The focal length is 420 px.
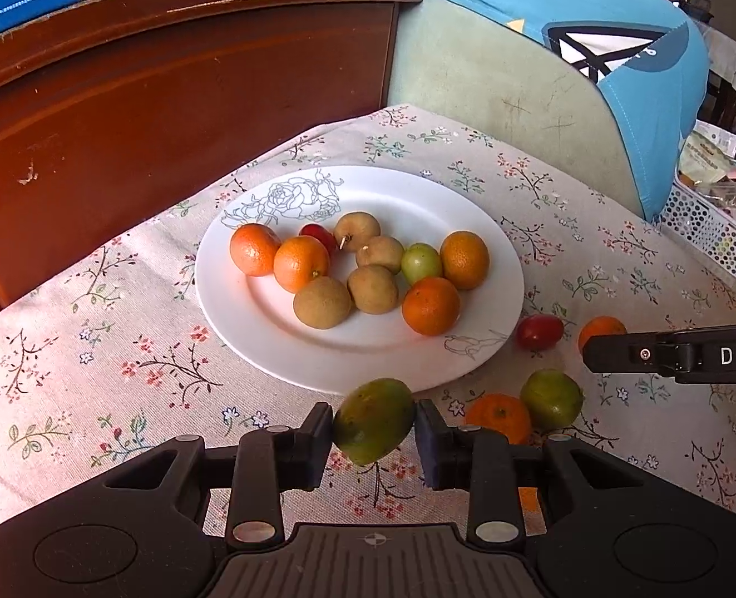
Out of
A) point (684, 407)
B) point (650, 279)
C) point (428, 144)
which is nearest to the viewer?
point (684, 407)

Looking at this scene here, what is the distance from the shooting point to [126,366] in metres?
0.196

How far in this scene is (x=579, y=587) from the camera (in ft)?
0.133

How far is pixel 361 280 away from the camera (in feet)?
0.723

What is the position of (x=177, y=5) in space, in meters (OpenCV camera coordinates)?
(-0.121, -0.186, 0.194)

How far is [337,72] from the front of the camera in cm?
36.3

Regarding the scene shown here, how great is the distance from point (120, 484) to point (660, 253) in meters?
0.398

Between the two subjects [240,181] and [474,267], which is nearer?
[474,267]

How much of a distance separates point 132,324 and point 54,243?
0.102 metres

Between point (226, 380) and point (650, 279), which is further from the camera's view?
point (650, 279)

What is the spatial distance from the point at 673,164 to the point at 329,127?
0.338m

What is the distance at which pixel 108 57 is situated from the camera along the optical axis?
0.627ft

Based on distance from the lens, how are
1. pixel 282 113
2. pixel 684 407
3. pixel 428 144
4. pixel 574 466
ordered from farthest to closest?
pixel 428 144 > pixel 282 113 > pixel 684 407 > pixel 574 466

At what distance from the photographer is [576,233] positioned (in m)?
0.308

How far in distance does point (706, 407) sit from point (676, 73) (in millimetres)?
272

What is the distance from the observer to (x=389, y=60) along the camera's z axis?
16.24 inches

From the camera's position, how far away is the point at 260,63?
29.1cm

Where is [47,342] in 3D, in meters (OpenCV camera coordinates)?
(-0.196, 0.025, 0.197)

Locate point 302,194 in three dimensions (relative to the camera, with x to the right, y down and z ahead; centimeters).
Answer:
(-4.9, -7.7, 29.8)

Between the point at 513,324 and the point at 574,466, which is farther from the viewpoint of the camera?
the point at 513,324

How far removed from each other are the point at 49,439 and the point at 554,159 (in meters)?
0.460

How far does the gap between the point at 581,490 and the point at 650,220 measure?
39.4 centimetres

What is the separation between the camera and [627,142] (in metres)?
0.302
